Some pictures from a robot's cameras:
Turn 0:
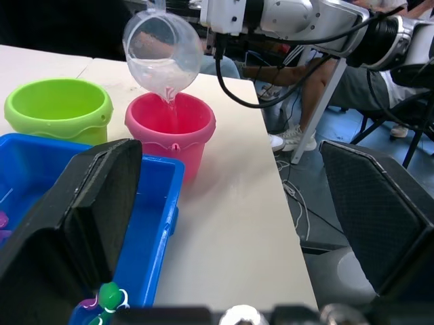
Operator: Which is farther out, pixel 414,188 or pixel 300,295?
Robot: pixel 300,295
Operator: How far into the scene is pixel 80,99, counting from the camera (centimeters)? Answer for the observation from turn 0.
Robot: 35
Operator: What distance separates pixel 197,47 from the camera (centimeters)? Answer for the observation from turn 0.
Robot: 27
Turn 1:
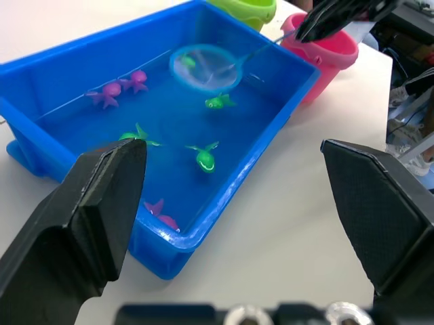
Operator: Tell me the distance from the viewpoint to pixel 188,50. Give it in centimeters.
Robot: 32
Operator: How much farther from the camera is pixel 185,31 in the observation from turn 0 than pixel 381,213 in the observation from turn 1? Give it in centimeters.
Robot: 20
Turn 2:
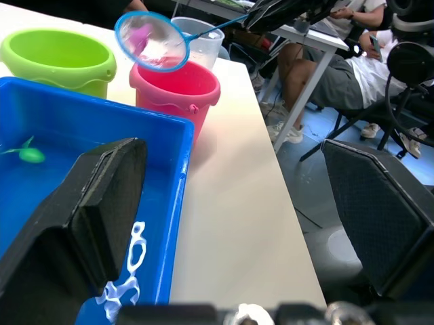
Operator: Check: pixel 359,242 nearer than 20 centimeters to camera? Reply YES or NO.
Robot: YES
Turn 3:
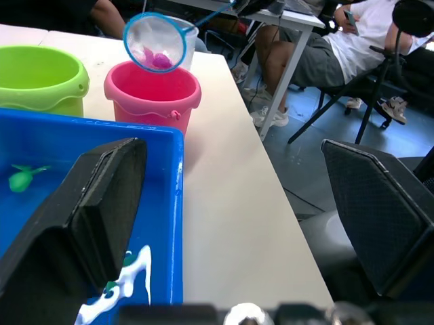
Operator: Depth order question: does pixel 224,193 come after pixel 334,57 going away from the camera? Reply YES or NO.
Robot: NO
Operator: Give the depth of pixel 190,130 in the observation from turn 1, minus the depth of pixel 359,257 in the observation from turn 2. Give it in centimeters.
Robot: 21
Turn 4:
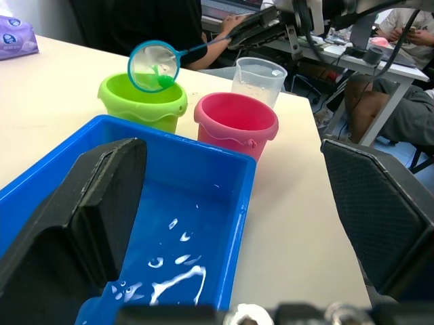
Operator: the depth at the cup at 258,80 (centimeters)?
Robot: 44
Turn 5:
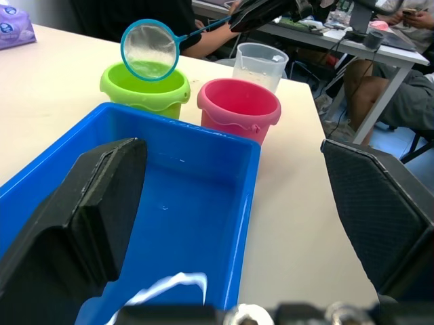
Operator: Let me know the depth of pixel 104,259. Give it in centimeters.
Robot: 7
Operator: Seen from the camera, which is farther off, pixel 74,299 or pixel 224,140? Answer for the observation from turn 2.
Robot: pixel 224,140
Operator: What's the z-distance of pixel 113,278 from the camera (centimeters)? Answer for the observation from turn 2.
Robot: 7
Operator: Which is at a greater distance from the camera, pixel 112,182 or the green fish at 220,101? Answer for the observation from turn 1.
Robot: green fish at 220,101
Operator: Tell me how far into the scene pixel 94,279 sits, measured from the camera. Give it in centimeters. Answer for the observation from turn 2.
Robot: 7
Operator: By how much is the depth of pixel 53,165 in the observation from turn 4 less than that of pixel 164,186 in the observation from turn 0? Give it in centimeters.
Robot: 4
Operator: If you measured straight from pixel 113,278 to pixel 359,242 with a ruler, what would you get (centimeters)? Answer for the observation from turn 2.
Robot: 7
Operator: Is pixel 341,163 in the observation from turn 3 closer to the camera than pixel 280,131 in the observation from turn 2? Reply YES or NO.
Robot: YES
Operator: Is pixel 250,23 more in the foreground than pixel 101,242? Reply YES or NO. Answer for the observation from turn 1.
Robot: NO
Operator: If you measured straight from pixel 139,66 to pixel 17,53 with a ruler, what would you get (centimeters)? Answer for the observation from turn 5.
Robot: 40
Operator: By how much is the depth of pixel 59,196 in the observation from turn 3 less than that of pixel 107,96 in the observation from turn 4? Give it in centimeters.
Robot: 27
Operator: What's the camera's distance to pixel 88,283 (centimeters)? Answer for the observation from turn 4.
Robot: 7
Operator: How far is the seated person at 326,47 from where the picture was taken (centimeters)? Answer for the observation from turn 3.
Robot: 131
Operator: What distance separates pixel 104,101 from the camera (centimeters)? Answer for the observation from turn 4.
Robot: 33
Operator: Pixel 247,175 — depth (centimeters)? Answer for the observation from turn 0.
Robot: 40
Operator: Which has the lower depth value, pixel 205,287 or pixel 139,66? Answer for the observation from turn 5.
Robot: pixel 205,287
